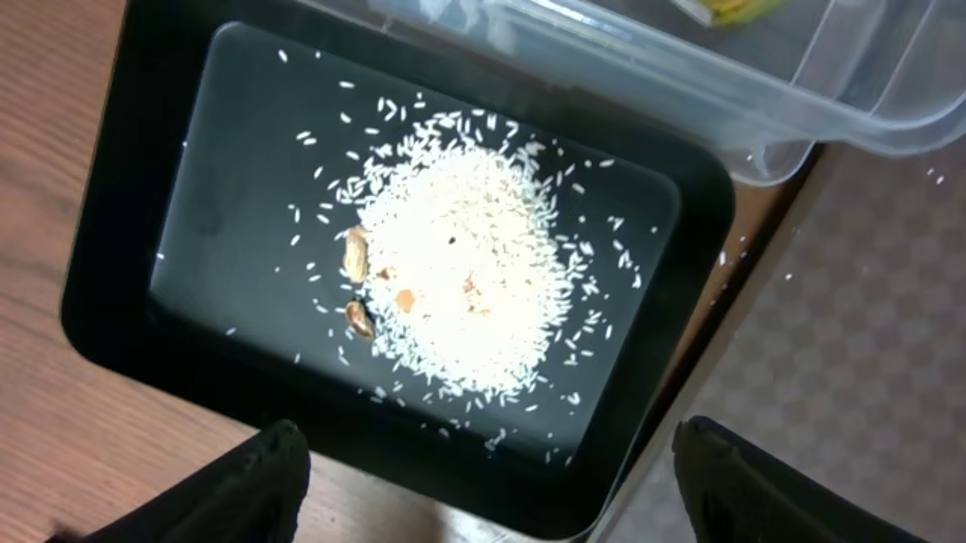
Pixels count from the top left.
Is the gripper to the left of the shallow black rectangular tray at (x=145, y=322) in the image? (yes/no)
Answer: no
Suppose you drive the end effector forward by 0.3 metres. Would you still come up short of the shallow black rectangular tray? (yes/no)
Answer: no
